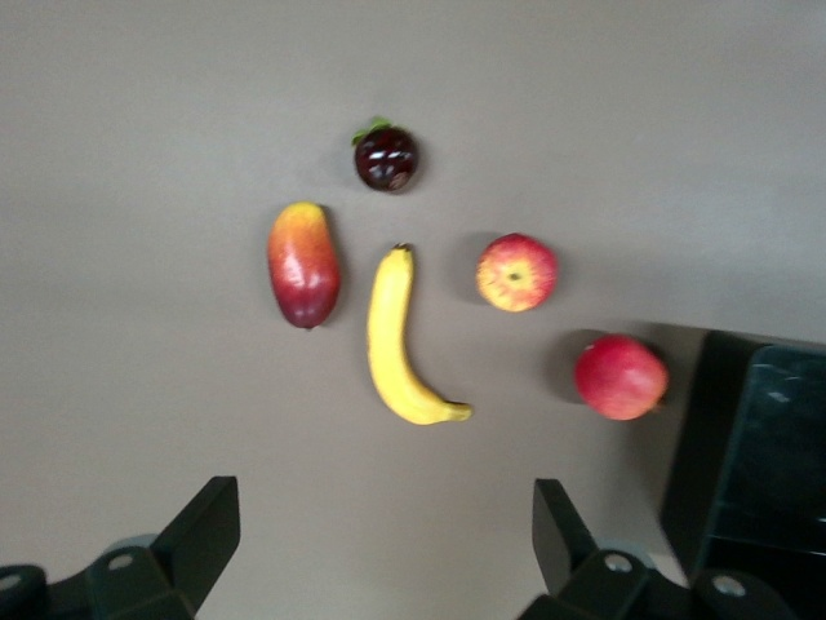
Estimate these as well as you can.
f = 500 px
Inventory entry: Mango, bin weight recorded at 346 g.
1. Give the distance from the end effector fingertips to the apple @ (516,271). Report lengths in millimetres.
About 309 millimetres.
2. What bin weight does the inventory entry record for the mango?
346 g
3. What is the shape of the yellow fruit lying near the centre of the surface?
Curved and elongated
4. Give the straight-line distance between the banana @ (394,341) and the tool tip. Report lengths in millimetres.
About 333 millimetres.
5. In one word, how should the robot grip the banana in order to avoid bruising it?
Gently
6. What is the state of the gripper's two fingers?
The gripper's fingers are open and set apart.
